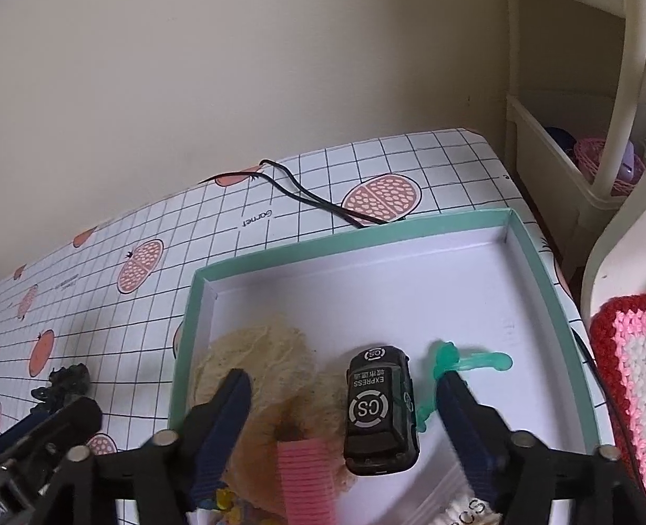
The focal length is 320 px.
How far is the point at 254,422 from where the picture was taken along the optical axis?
0.124 m

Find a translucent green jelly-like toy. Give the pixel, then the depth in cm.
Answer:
(467, 361), 14.8 cm

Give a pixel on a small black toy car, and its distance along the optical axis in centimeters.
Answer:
(380, 414), 12.1 centimeters

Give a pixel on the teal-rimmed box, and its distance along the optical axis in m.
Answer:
(534, 254), 0.162 m

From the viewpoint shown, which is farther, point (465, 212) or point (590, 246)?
point (590, 246)

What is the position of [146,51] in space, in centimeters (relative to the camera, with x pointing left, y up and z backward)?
(21.7, 26.2, -28.9)

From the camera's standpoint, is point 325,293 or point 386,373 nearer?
point 386,373

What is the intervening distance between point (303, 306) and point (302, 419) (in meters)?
0.086

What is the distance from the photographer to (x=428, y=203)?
0.253 metres

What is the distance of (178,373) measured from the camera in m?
0.184

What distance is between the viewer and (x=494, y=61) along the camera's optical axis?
0.980 feet

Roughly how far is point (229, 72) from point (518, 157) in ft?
1.266

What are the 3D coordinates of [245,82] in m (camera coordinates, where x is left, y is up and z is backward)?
(0.096, 0.219, -0.340)

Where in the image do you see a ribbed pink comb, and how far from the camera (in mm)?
[311, 495], 112 mm

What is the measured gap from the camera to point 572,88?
0.934 ft

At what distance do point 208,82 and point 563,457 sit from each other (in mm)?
442

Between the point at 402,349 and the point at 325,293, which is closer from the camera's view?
the point at 402,349

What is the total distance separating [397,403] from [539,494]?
0.279 ft

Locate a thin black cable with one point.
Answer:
[314,196]

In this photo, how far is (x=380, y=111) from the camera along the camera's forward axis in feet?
1.221

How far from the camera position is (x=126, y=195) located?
0.457m

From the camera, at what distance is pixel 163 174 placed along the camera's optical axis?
1.429 feet
